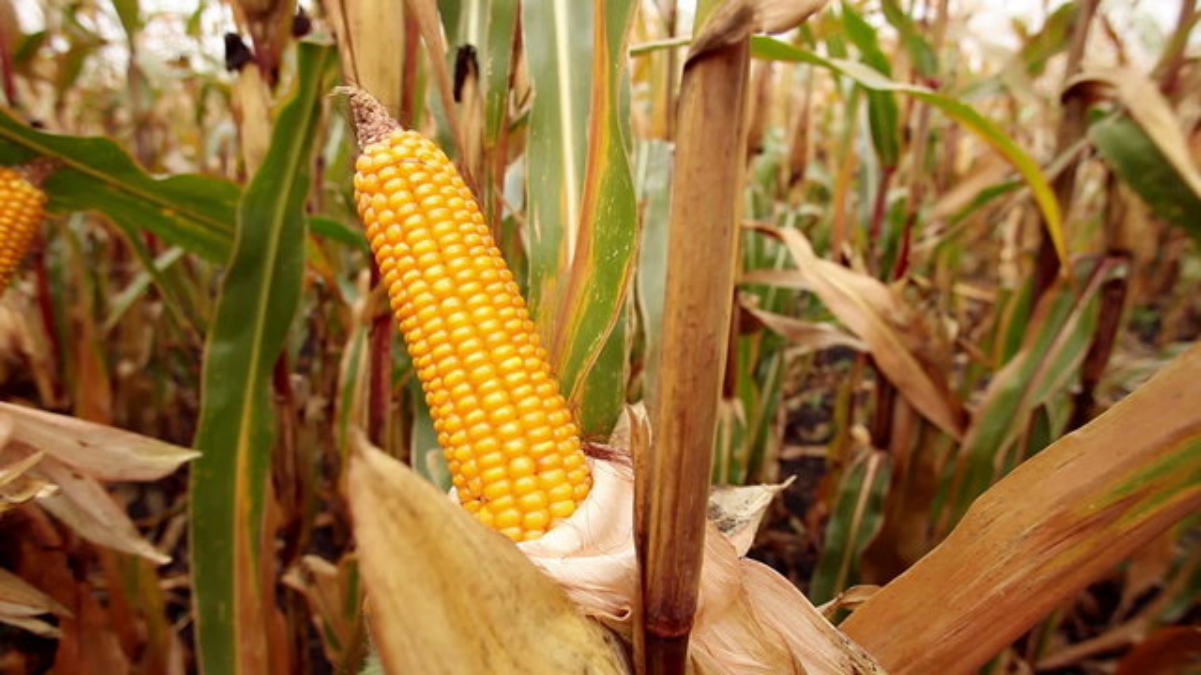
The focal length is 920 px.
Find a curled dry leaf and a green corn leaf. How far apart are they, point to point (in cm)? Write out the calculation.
Curled dry leaf: pixel (879, 330), depth: about 64.8 cm
Green corn leaf: pixel (950, 111), depth: about 51.7 cm
Difference across the image: about 12.3 cm
Depth difference = 64.8 - 51.7 = 13.1 cm
Total distance = sqrt(difference across the image^2 + depth difference^2) = sqrt(12.3^2 + 13.1^2) = 18.0 cm
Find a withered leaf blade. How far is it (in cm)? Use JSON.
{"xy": [92, 510], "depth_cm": 50.4}
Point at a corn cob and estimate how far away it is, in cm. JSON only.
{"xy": [468, 334], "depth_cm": 36.1}
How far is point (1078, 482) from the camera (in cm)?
35.5
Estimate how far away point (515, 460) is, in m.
0.352
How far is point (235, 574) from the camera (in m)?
0.528
